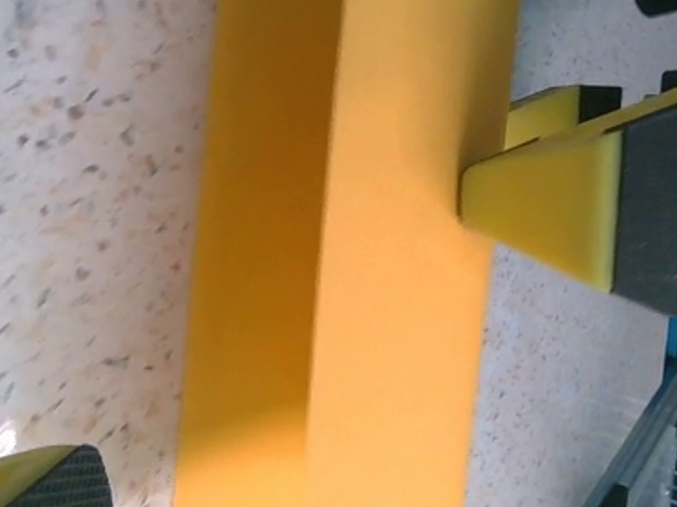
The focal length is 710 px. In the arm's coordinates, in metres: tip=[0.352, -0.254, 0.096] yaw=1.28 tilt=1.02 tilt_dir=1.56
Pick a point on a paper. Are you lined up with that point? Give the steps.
Paper: at (359, 207)
Where the gripper would land if lowered straight down: (41, 341)
Gap right in the picture ≈ 0.046 m
Gap up in the picture ≈ 0.024 m
Picture right, in the arm's axes = (cos(yaw), sin(yaw)) = (cos(1.28), sin(1.28)) = (0.287, 0.958)
Picture up, in the arm's axes = (-sin(yaw), cos(yaw)) = (-0.958, 0.287)
Move = gap right × picture right + gap up × picture up = 0.046 × (0.287, 0.958) + 0.024 × (-0.958, 0.287) = (-0.010, 0.051) m
Target = tip + move = (0.352, -0.254) + (-0.010, 0.051) = (0.342, -0.203) m
Length of the move = √((-0.010)² + 0.051²) = 0.052 m
Lined up (within 0.02 m)? 0.052 ≥ 0.02, so no
